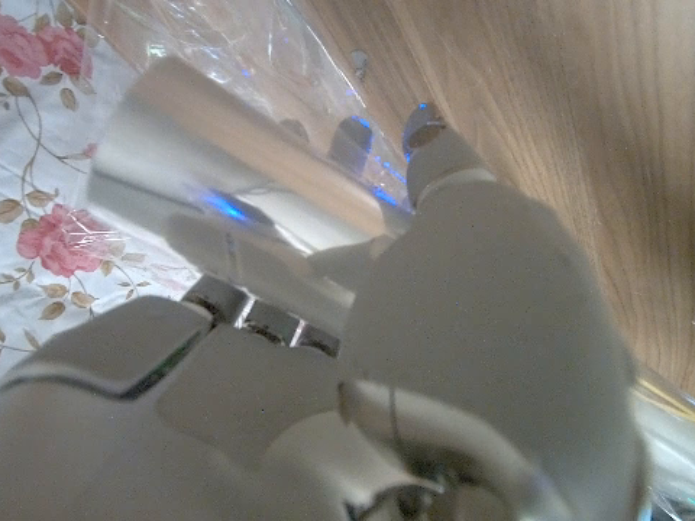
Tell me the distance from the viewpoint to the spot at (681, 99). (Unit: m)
0.197 m.
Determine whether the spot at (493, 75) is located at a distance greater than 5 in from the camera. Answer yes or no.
Yes.
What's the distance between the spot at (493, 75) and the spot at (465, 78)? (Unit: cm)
1.8 cm.
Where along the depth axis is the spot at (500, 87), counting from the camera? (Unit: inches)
9.2 in.
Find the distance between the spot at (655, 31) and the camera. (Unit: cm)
17.9 cm.
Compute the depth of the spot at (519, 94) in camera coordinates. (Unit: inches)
9.2 in.
